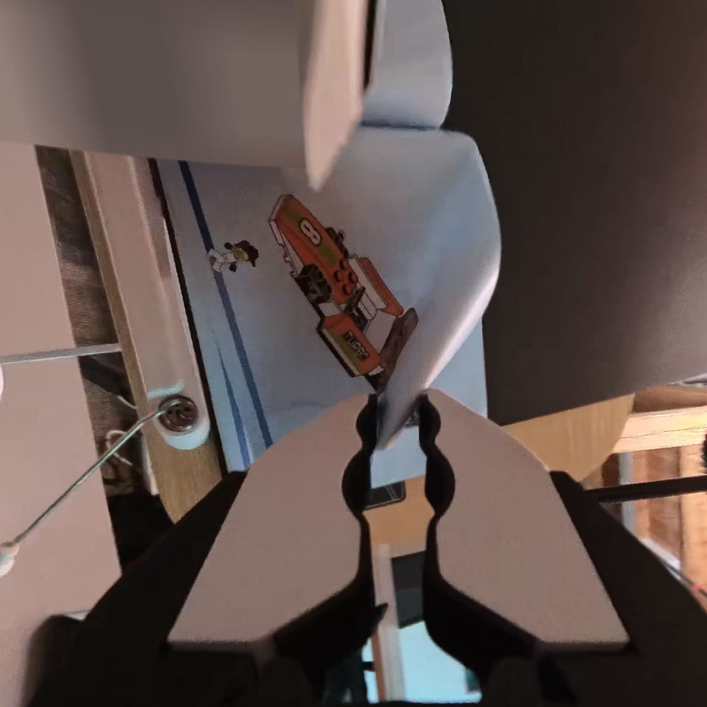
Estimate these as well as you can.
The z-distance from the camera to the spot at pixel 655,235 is 23 centimeters.
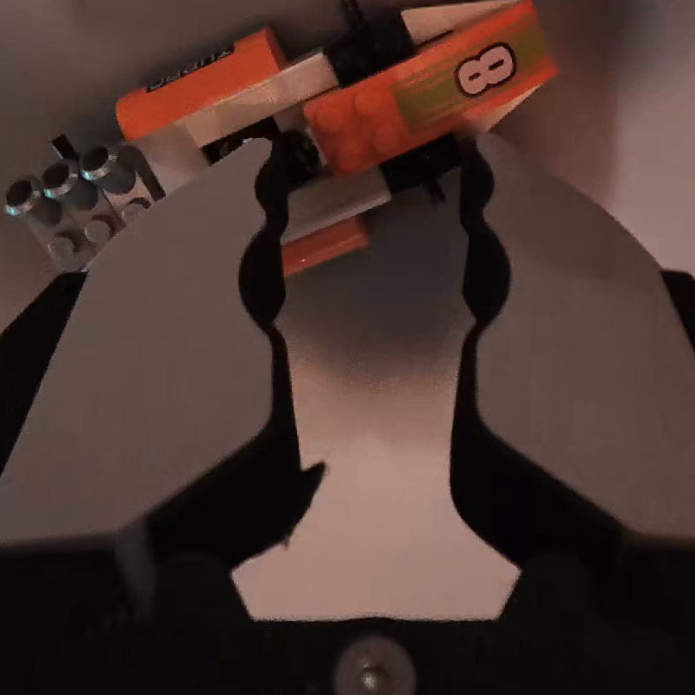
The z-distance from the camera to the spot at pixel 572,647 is 6 centimeters.
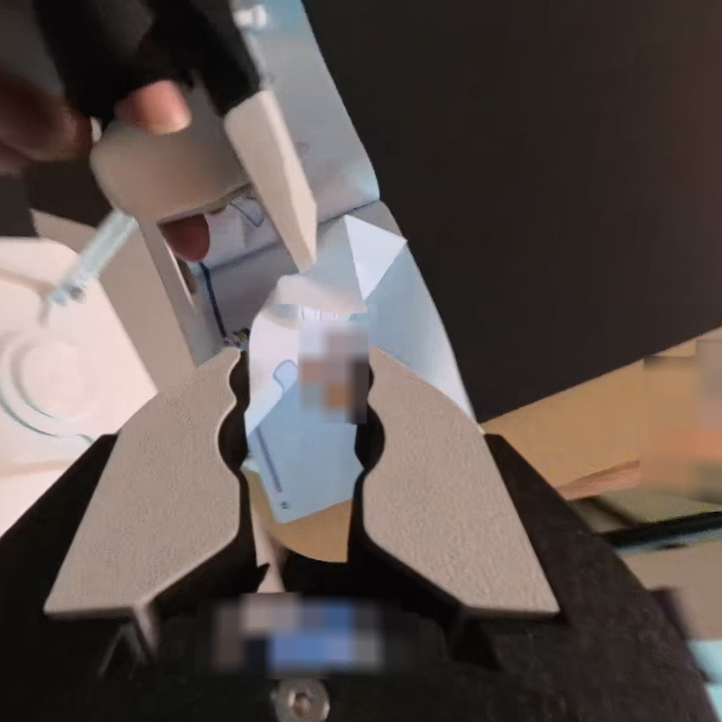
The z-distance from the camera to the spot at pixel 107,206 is 44 centimeters.
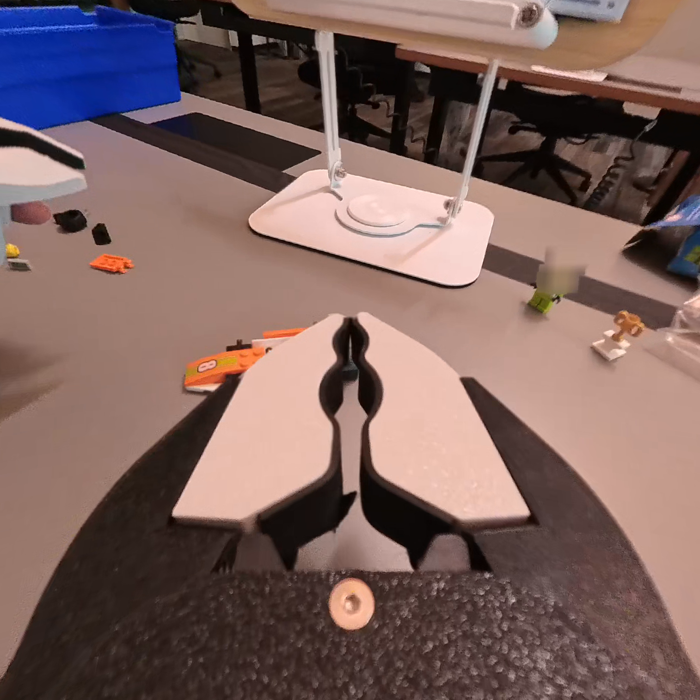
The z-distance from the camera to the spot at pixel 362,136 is 230 centimeters.
